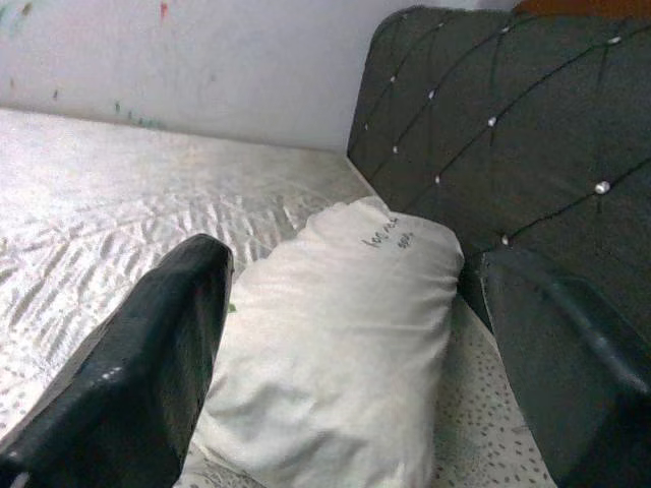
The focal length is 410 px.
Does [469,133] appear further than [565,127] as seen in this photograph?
Yes

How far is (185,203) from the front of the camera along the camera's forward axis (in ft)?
3.290

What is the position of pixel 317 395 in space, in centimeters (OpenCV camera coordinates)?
(-0.8, 16.6, 44.0)

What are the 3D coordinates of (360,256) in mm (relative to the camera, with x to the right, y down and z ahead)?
(55, 26, 642)

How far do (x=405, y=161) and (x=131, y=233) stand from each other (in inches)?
28.42

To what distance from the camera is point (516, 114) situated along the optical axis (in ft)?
2.508

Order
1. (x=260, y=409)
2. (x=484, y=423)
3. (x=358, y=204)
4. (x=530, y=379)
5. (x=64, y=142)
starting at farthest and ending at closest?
(x=64, y=142)
(x=358, y=204)
(x=484, y=423)
(x=260, y=409)
(x=530, y=379)

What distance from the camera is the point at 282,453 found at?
0.429 meters

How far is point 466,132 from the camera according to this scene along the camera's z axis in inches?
35.52

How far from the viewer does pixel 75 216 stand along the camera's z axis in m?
0.861

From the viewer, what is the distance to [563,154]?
0.662 meters

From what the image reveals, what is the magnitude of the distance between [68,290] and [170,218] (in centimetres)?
30.0

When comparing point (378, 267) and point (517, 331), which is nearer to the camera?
point (517, 331)

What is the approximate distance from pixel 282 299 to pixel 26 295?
1.368ft

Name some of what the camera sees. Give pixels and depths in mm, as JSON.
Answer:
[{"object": "pillow", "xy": [335, 346], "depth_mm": 487}]

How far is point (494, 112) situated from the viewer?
2.687ft

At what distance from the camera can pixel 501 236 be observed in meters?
0.781

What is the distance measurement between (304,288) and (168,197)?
0.603 metres
